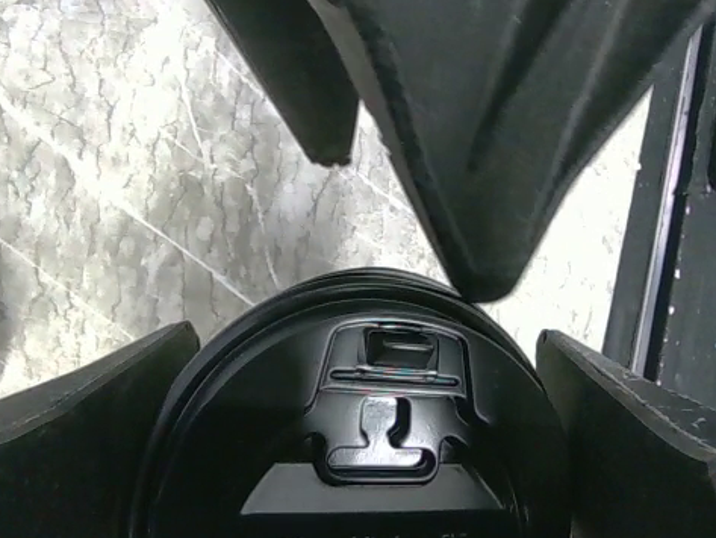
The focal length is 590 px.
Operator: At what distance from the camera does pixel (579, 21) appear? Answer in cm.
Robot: approximately 9.0 centimeters
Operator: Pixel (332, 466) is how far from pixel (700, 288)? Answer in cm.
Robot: approximately 29.4 centimeters
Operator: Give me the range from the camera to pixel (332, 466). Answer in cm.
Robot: approximately 10.2 centimeters
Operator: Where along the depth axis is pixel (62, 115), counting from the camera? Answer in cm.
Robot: approximately 24.0 centimeters
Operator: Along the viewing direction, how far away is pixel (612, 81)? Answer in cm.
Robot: approximately 10.0 centimeters
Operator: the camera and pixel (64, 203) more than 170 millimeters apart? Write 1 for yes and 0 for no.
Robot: 1
